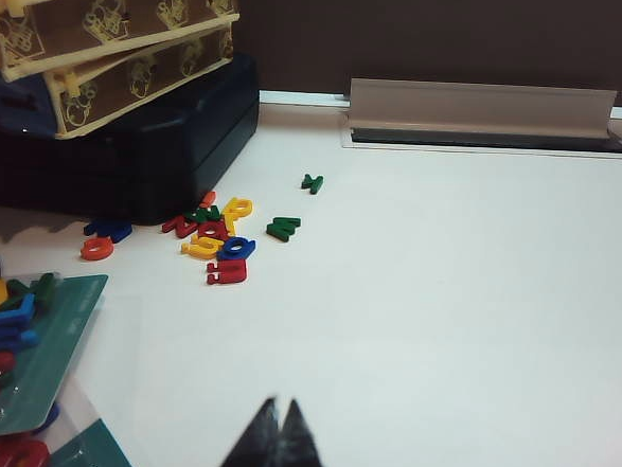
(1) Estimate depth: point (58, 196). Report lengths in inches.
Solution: Approx. 16 inches
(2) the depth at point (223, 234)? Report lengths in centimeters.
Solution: Approx. 40 centimeters
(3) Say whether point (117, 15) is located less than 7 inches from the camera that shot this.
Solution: No
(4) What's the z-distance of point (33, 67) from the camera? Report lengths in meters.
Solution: Approx. 0.30 meters
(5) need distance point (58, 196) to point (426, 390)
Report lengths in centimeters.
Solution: Approx. 33 centimeters
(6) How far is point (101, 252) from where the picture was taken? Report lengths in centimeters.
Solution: Approx. 37 centimeters
